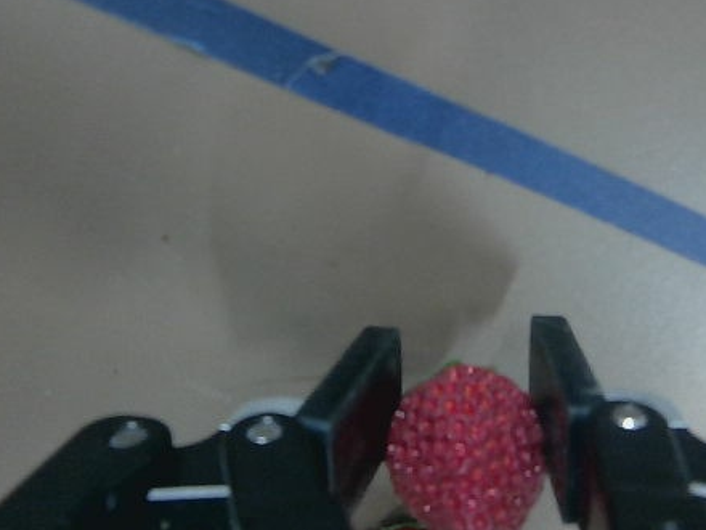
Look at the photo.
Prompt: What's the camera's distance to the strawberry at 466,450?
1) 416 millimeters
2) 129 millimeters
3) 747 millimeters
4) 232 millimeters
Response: 2)

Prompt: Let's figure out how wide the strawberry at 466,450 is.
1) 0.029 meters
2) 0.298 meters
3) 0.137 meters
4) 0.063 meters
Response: 1)

